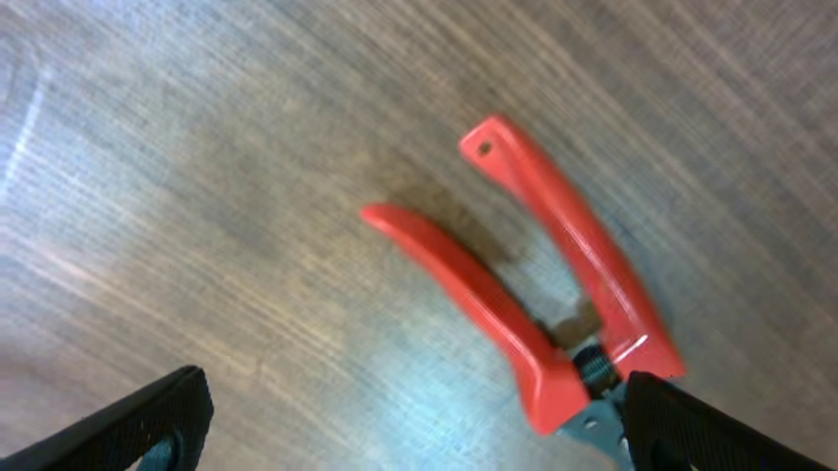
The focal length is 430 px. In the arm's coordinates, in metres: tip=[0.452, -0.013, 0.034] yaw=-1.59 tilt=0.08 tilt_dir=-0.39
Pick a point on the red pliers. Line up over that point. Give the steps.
Red pliers: at (499, 149)
Where the gripper would land: (411, 295)
Gap right in the image ~ 0.024 m
Gap up in the image ~ 0.046 m
Image right, in the arm's axes = (cos(yaw), sin(yaw)) = (cos(-1.59), sin(-1.59)) = (-0.019, -1.000)
Image up, in the arm's axes = (-sin(yaw), cos(yaw)) = (1.000, -0.019)
Move = gap right * image right + gap up * image up = 0.024 * (-0.019, -1.000) + 0.046 * (1.000, -0.019) = (0.046, -0.025) m
Target = tip + move = (0.452, -0.013) + (0.046, -0.025) = (0.498, -0.038) m
Length of the move = sqrt(0.046**2 + (-0.025)**2) = 0.052 m
Lined up to begin with (within 0.02 m)? 0.052 >= 0.02, so no
